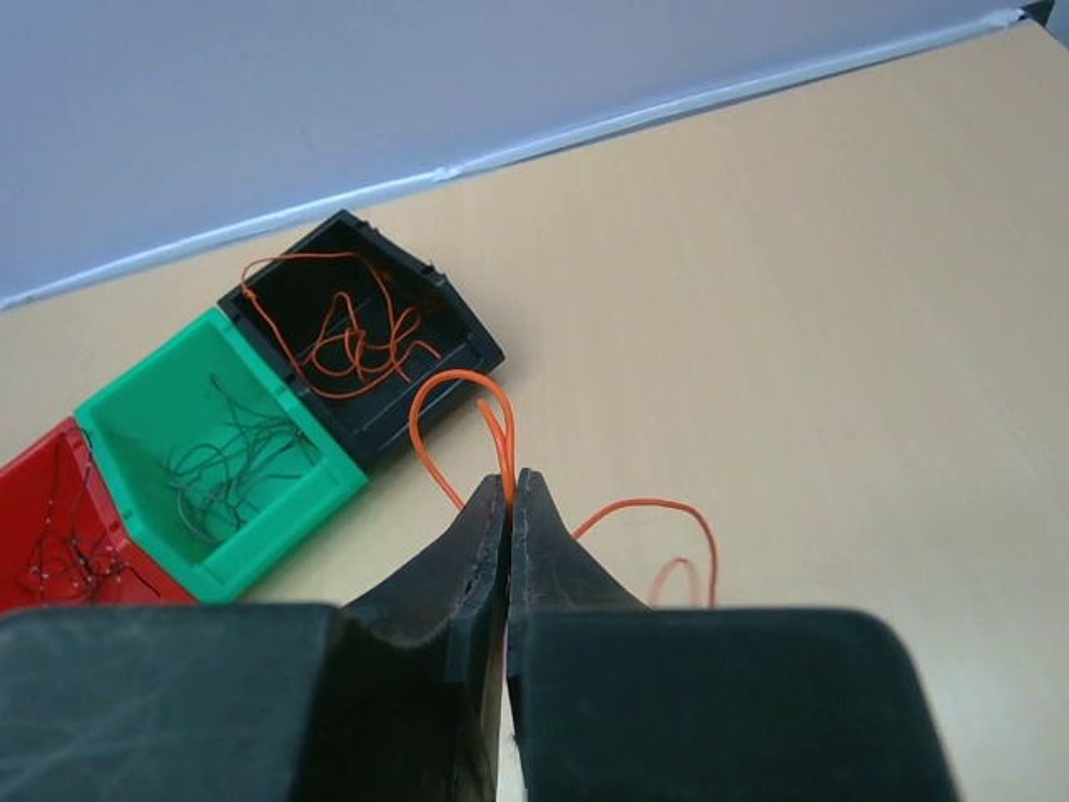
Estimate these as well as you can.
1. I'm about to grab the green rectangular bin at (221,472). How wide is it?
I'd estimate 11.7 cm.
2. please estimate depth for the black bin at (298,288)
The camera is 50.4 cm from the black bin at (298,288).
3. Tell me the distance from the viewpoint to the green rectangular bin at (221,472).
It's roughly 48.2 cm from the lens.
